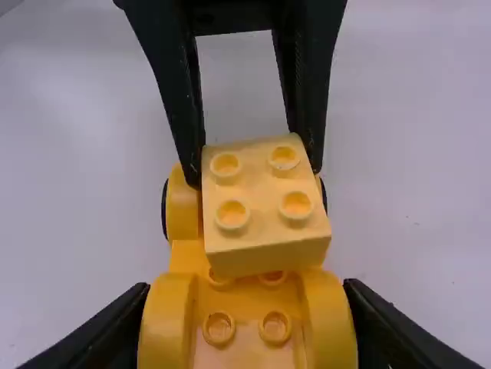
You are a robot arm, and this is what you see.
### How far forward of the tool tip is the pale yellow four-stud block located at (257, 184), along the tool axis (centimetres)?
0.8 centimetres along the approach axis.

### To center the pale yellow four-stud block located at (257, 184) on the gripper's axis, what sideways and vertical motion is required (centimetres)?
The gripper should go 0.2 centimetres to the right and 3.6 centimetres up.

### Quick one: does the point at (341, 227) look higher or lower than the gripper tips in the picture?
In the picture, the point at (341, 227) appears higher than the gripper tips.

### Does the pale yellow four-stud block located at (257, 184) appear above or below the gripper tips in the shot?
In the shot, the pale yellow four-stud block located at (257, 184) is above the gripper tips.

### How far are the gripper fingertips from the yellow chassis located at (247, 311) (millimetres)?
It's 7 millimetres.

